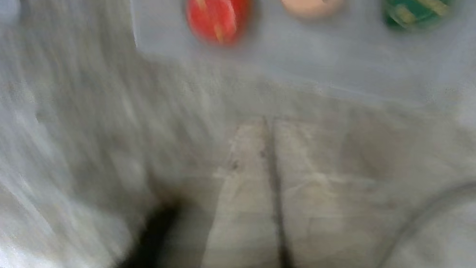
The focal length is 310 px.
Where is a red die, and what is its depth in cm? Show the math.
Pixel: (219, 6)
Opposite edges: (187, 1), (248, 16)
Span in the image = √((248 - 187)² + (16 - 1)²) = 63 px
Real span ≈ 5.5 cm
Depth = focal length · real span / span in the image = 310 · 5.5 / 63 = 27.1 cm
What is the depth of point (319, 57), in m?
0.312
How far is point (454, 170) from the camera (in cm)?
33.5
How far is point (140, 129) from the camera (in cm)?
44.3
